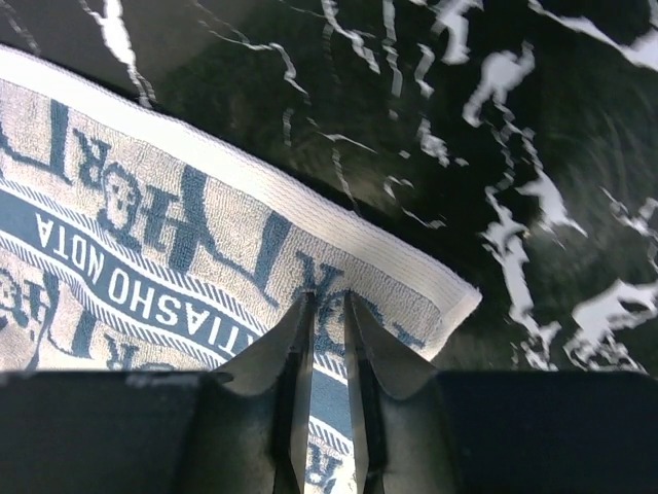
With respect to the gripper, is the towel at (156, 246) located on the left or on the right?
Answer: left
How far is it, along the gripper's heading, from the fingertips to the towel at (156, 246)? I need it in inches.
Answer: 1.2
